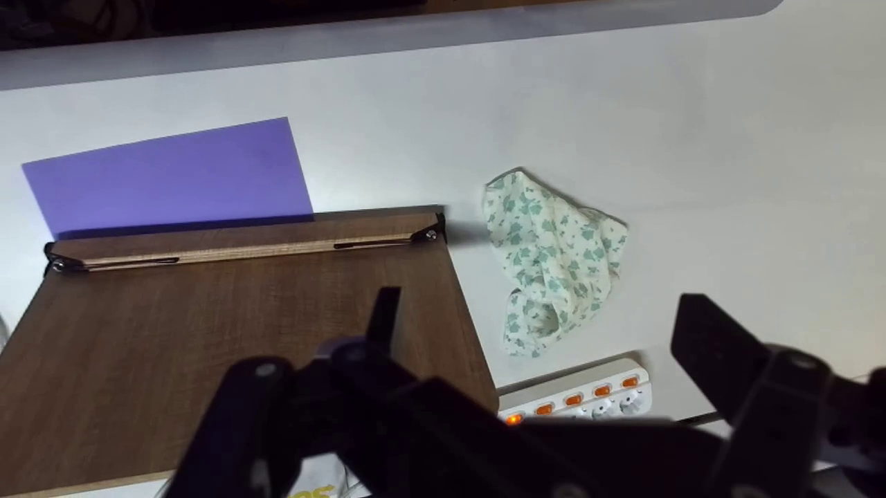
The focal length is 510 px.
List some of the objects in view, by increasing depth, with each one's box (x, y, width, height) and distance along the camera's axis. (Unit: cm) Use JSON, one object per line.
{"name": "brown wooden box", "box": [0, 213, 498, 283], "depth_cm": 41.1}
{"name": "purple paper sheet", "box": [23, 118, 289, 121], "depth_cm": 54.5}
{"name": "floral cloth", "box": [482, 171, 146, 187], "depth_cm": 60.6}
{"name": "white power strip", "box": [499, 358, 153, 67], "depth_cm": 70.3}

